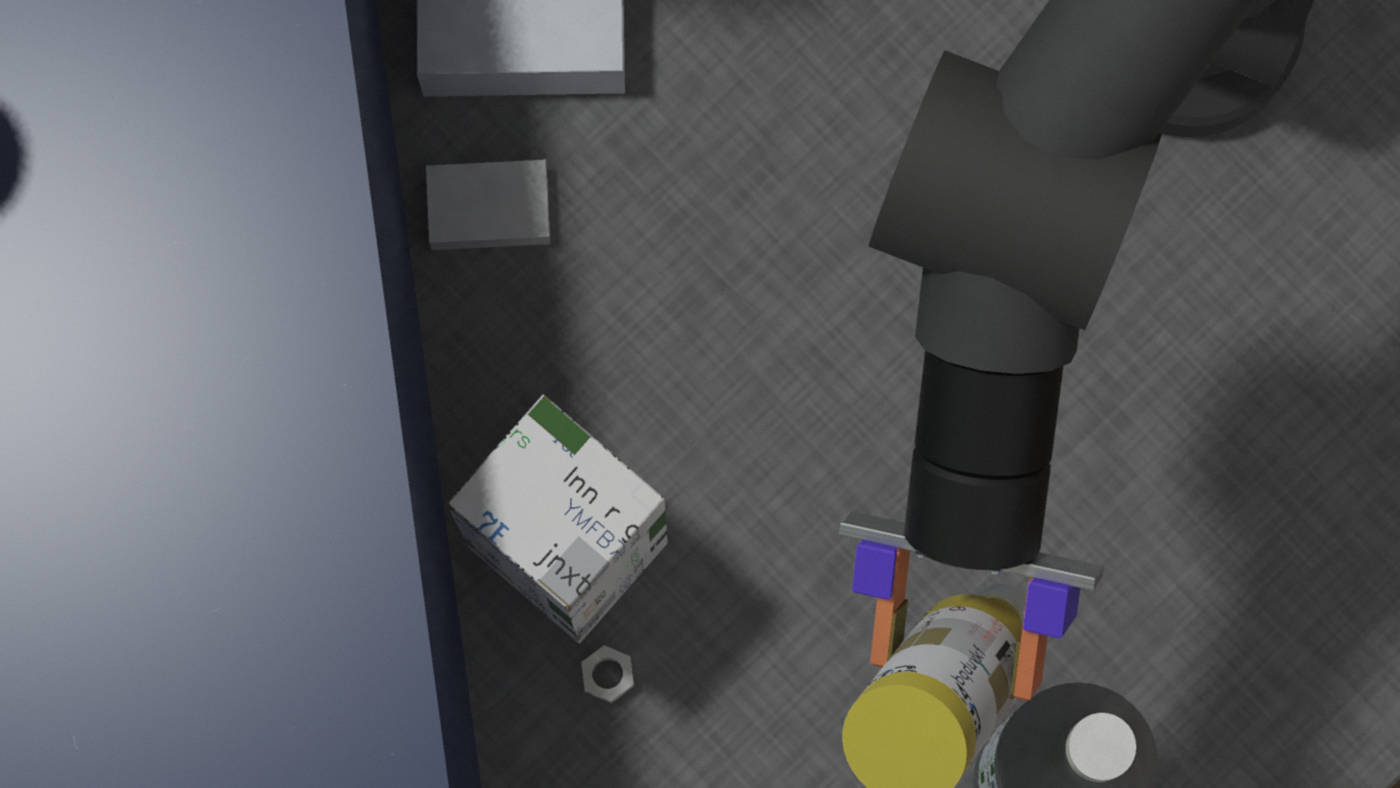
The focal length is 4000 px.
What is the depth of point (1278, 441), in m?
2.120
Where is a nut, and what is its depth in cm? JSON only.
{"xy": [597, 659], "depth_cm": 208.9}
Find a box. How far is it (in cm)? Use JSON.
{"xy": [561, 518], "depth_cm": 192.3}
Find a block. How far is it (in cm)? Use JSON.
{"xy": [488, 204], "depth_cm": 211.8}
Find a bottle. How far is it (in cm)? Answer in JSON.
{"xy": [938, 693], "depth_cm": 170.4}
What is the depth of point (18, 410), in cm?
180.9
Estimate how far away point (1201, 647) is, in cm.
210.4
